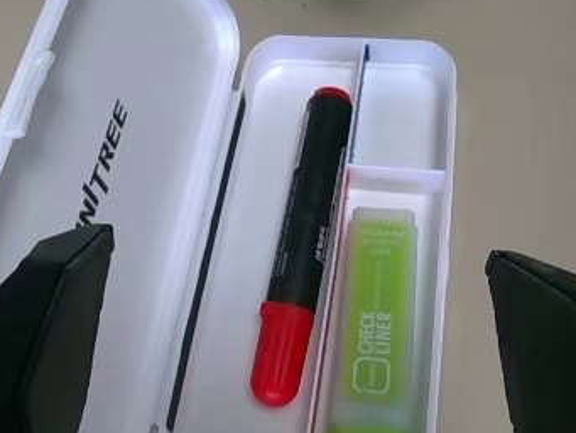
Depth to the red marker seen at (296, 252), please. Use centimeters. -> I'd estimate 23.7 centimeters.
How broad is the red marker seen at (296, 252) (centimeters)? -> I'd estimate 1.7 centimeters.
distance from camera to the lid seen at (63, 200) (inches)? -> Its depth is about 7.9 inches.
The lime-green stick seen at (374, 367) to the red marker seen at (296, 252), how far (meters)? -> I get 0.048 meters.
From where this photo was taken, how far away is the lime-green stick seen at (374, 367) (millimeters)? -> Maybe 217 millimeters.
